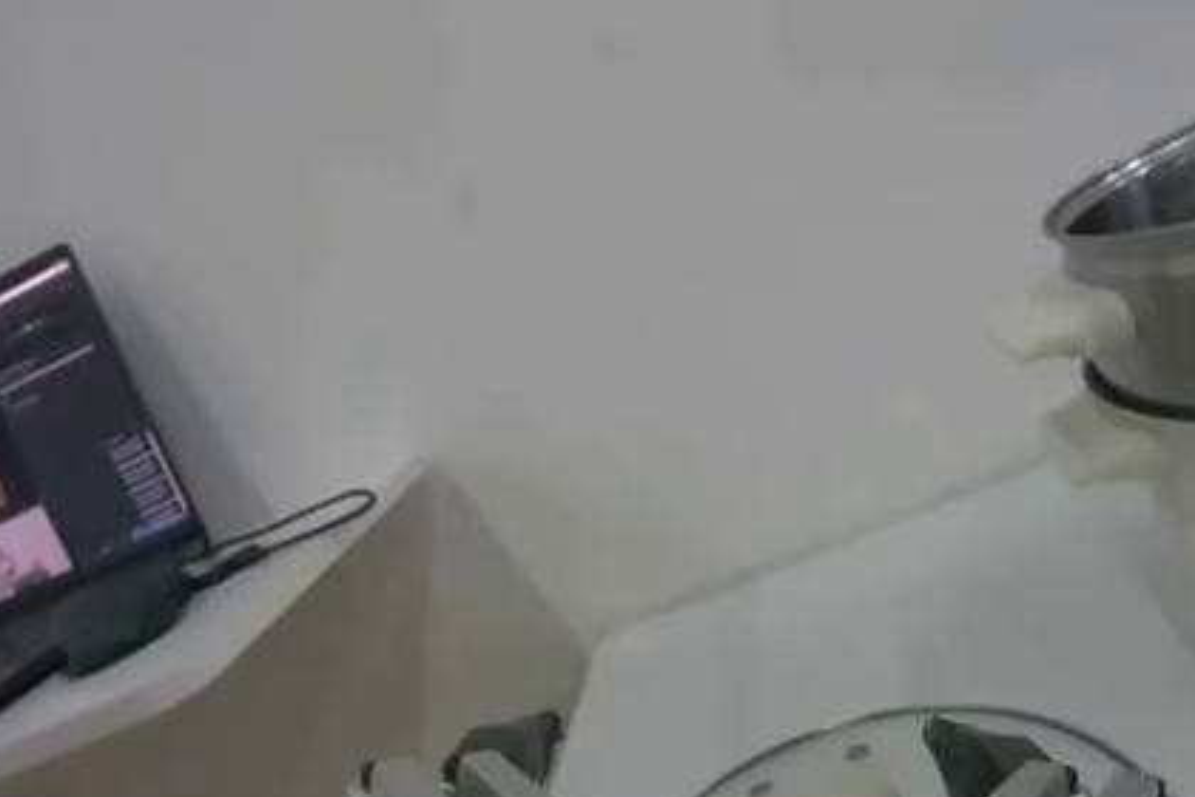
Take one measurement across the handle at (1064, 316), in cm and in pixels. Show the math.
Real size ≈ 5.5 cm
Opposite edges: (995, 323), (1126, 310)
Size in pixels = √((1126 - 995)² + (323 - 310)²) = 132 px
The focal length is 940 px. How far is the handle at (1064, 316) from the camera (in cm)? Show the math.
Distance = focal length · real size / size in pixels = 940 · 5.5 / 132 = 39.2 cm
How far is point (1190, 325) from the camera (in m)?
0.340
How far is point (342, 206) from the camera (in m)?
0.713
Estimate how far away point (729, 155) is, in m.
0.678
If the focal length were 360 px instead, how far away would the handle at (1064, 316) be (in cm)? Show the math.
Distance = focal length · real size / size in pixels = 360 · 5.5 / 132 = 15.0 cm
